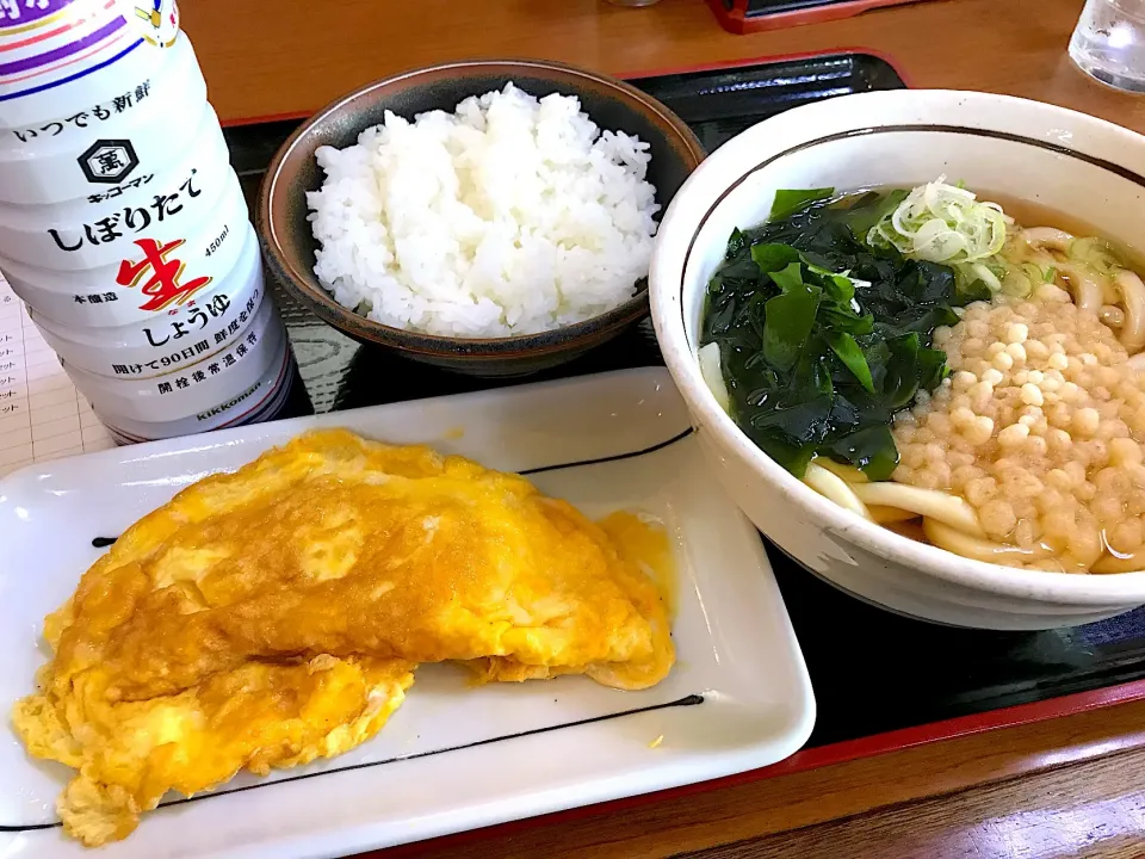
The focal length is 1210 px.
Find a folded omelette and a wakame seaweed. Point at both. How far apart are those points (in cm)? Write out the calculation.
Folded omelette: at (323, 616), depth ≈ 30.1 cm
Wakame seaweed: at (825, 332), depth ≈ 30.4 cm
Offset across the image ≈ 14.4 cm
Depth offset = 30.4 - 30.1 = 0.3 cm
Distance = √(offset across the image² + depth offset²) = √(14.4² + 0.3²) = 14.4 cm
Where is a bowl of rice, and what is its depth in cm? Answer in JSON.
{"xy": [476, 211], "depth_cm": 37.9}
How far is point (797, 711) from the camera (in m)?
0.286
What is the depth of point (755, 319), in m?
0.310
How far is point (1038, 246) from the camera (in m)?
0.324
